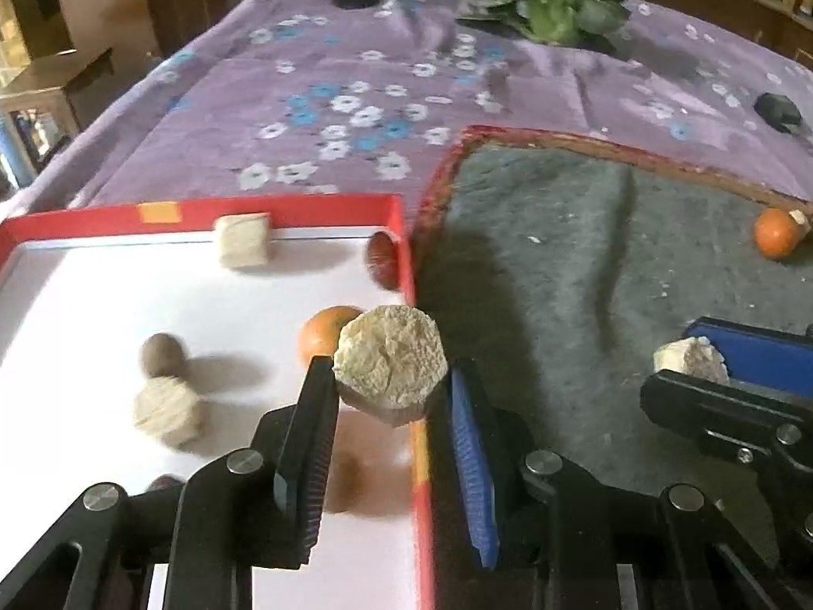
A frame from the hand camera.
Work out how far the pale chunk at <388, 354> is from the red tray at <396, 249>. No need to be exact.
~12 centimeters.
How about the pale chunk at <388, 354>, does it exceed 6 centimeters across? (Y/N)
N.
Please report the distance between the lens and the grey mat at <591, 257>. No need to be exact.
~24 centimeters.
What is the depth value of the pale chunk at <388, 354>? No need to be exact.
~11 centimeters.
